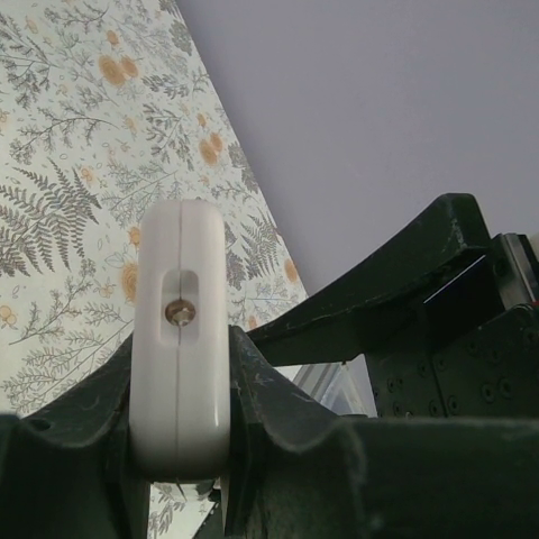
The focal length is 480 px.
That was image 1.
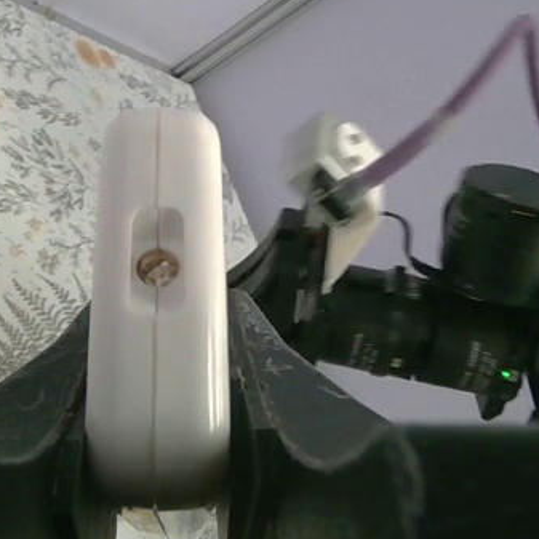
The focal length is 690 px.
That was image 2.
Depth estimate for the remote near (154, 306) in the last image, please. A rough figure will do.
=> 88 mm
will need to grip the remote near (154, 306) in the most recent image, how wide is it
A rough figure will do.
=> 17 mm
